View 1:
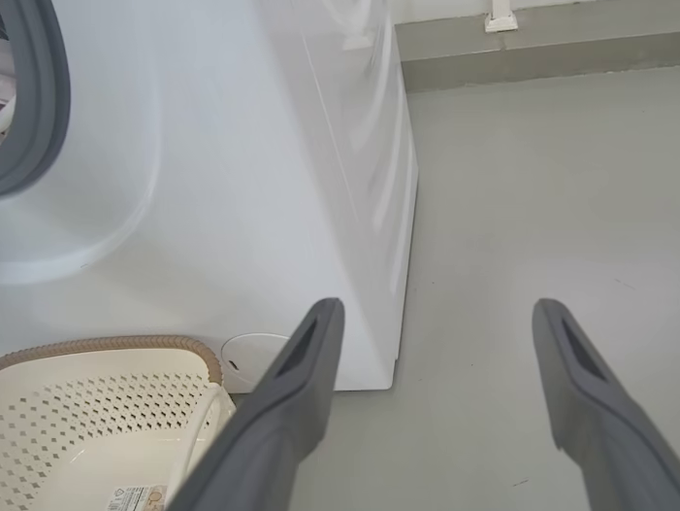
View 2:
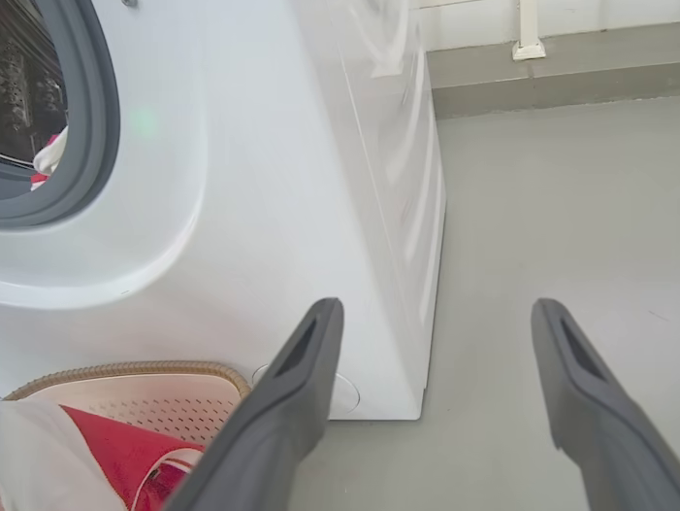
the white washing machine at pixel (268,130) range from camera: 27 centimeters
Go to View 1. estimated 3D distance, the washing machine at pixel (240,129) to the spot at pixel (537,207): 46 centimeters
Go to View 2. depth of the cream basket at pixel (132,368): 47 centimeters
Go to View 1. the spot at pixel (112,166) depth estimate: 34 centimeters
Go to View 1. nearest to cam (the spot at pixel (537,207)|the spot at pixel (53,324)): the spot at pixel (53,324)
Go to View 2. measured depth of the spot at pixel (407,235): 42 centimeters
